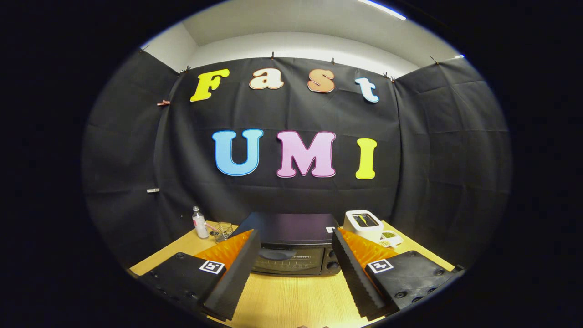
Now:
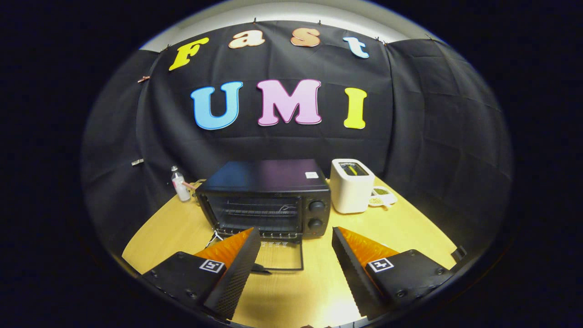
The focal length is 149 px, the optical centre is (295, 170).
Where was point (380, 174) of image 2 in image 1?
[388, 218]
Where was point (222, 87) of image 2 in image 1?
[243, 133]
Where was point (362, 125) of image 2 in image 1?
[372, 175]
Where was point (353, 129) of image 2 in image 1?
[363, 179]
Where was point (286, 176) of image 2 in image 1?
[306, 230]
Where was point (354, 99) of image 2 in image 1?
[365, 150]
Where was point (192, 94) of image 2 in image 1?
[214, 136]
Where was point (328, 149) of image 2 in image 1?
[340, 200]
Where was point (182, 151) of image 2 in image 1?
[201, 190]
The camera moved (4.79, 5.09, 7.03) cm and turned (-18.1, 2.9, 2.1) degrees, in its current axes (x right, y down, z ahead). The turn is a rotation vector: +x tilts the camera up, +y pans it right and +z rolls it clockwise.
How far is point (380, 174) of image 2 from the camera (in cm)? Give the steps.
Same point in image 1: (388, 218)
Lens distortion: too large to triangulate
Depth ≈ 101.8 cm
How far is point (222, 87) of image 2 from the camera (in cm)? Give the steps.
Same point in image 1: (243, 133)
Lens distortion: too large to triangulate
Depth ≈ 64.2 cm
